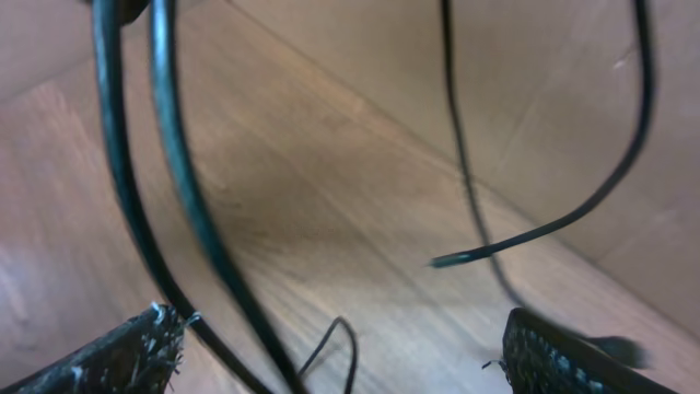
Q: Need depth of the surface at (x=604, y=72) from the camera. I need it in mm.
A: 276 millimetres.
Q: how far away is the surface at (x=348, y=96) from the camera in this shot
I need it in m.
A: 0.587 metres.
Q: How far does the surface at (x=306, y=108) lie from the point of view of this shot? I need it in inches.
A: 22.9 inches.
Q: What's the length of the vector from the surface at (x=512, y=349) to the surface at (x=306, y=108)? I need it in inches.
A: 21.0 inches.
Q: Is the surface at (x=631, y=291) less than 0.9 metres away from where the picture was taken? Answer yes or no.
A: Yes.
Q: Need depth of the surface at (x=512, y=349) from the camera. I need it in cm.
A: 9.1 centimetres.
